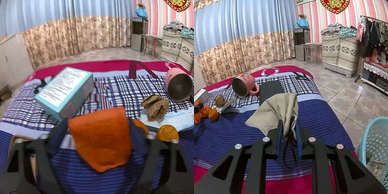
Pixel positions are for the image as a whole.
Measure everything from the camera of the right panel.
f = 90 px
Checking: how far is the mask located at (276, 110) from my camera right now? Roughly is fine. 0.13 m, roughly.
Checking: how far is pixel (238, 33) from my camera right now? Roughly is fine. 1.54 m, roughly.
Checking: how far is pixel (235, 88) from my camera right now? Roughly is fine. 0.30 m, roughly.
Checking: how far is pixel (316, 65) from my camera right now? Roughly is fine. 2.14 m, roughly.
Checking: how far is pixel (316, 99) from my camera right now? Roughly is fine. 0.26 m, roughly.
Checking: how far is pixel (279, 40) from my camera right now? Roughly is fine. 2.27 m, roughly.
